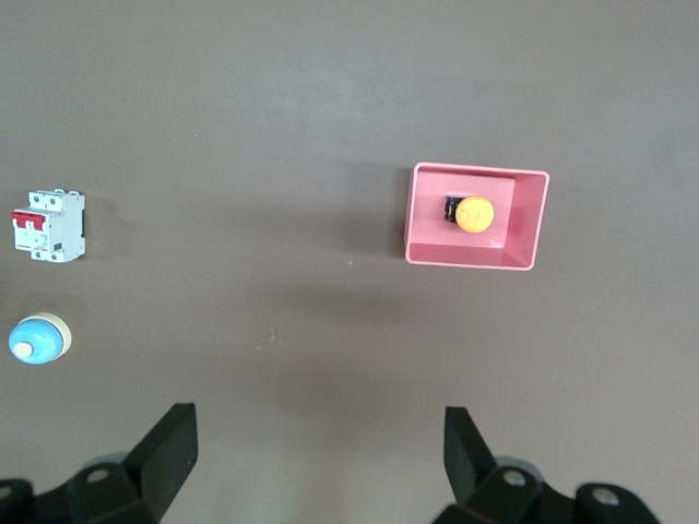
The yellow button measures 1.5 inches across.
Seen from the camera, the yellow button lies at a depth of 17.4 inches.
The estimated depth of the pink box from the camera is 20.8 inches.
